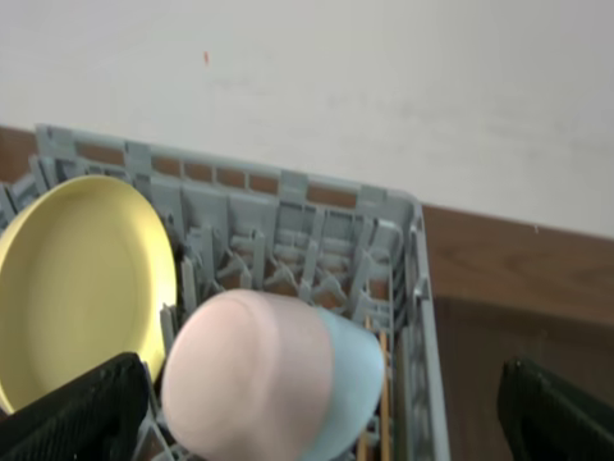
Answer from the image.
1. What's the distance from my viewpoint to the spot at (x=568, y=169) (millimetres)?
~581 mm
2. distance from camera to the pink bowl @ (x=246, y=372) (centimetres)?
~23.7 cm
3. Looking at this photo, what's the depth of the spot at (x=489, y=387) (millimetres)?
~411 mm
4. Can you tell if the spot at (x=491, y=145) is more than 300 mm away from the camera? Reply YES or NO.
YES
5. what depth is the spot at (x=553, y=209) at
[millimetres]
~622 mm
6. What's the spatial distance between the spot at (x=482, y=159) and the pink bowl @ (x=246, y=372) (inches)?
~19.3 in
